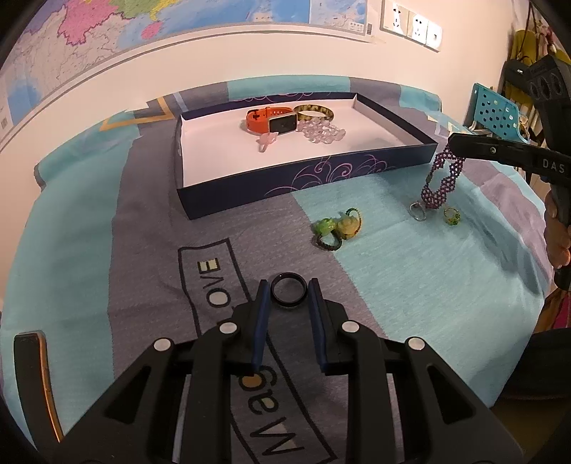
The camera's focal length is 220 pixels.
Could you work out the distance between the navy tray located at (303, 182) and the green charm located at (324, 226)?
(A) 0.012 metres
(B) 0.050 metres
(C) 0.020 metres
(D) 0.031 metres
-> (B) 0.050 metres
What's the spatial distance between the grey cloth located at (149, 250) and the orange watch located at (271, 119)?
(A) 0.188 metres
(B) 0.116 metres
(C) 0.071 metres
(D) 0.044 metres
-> (A) 0.188 metres
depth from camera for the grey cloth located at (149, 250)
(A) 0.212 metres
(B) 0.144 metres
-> (B) 0.144 metres
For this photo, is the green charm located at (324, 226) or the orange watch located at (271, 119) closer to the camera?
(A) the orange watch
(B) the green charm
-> (B) the green charm
